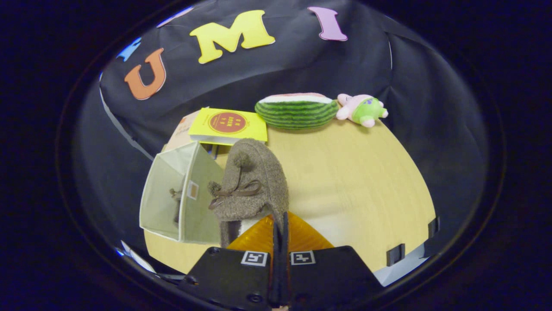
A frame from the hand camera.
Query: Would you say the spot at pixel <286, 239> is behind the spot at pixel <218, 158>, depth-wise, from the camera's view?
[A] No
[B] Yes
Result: A
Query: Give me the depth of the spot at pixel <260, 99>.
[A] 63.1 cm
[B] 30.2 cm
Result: A
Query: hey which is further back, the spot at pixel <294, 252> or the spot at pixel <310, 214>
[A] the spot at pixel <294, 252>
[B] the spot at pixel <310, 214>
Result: B
